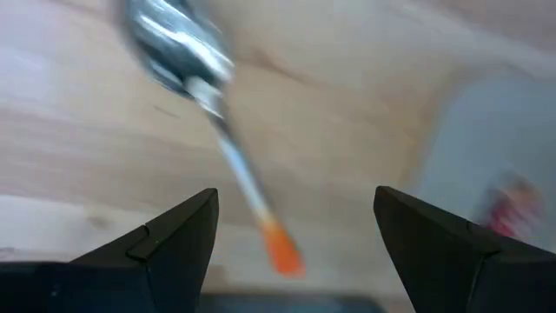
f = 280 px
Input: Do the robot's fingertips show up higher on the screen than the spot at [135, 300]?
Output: yes
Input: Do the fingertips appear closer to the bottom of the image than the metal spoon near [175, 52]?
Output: yes
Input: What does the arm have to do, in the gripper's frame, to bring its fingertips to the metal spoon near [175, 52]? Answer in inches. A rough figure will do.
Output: left by 2 in; up by 2 in; forward by 1 in
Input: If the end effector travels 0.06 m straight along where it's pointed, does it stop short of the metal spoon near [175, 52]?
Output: no
